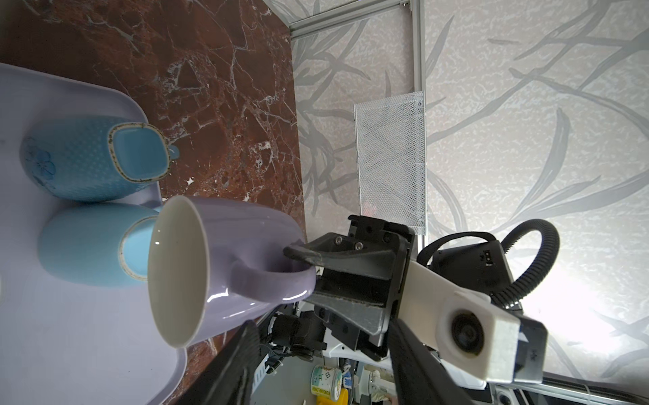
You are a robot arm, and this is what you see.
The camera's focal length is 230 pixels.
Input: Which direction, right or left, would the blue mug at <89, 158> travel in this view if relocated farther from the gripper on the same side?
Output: Left
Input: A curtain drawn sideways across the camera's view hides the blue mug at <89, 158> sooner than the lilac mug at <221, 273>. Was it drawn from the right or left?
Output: Left
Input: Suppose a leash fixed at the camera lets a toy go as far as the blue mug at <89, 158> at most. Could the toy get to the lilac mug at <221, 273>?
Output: Yes
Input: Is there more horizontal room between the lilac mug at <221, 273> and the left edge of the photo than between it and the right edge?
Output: No
